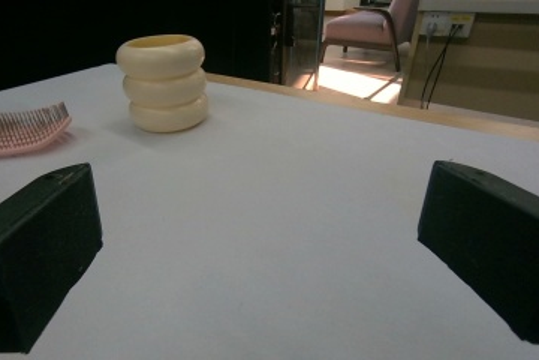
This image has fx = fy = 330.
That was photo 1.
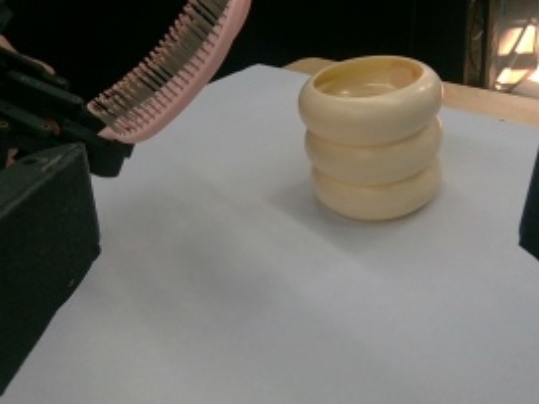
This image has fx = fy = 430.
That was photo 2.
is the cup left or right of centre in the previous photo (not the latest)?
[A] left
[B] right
A
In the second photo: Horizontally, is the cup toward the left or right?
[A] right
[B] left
A
